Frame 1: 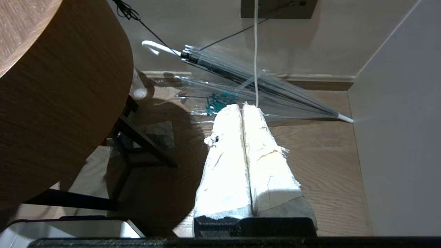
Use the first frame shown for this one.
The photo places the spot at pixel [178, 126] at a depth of 32 inches.
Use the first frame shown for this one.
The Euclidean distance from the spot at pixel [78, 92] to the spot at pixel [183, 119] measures 22 inches.
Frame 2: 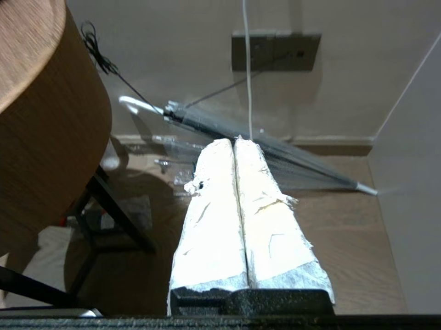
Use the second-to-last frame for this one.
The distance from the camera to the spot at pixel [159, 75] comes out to 33 inches.
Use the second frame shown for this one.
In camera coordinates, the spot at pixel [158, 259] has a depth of 30 inches.
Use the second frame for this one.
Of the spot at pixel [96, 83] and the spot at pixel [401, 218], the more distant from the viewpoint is the spot at pixel [401, 218].
